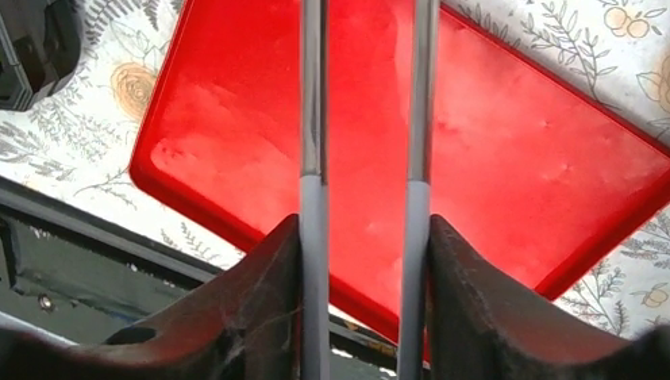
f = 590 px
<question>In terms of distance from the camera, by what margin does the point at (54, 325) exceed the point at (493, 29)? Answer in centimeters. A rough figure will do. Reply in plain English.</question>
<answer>The depth of the point at (54, 325) minus the depth of the point at (493, 29) comes out to 25 cm.</answer>
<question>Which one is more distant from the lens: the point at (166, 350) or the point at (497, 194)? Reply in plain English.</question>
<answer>For the point at (166, 350) versus the point at (497, 194), the deeper object is the point at (497, 194).</answer>
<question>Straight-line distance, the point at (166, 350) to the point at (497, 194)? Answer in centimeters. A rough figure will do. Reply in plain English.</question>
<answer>Straight-line distance, the point at (166, 350) to the point at (497, 194): 26 cm.</answer>
